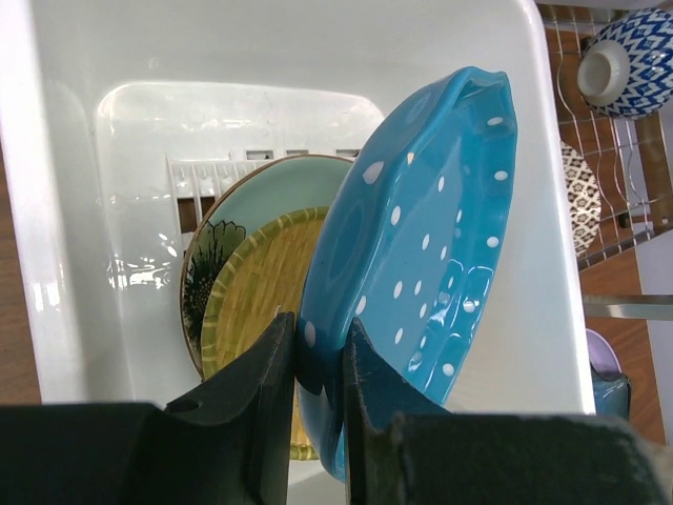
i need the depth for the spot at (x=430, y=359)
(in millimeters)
246 millimeters
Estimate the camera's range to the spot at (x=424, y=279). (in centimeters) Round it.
22 centimeters
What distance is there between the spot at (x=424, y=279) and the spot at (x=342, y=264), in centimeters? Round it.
11 centimeters
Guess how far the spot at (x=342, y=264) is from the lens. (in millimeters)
118 millimeters
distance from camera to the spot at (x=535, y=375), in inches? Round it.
11 inches
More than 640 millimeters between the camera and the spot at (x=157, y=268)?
no
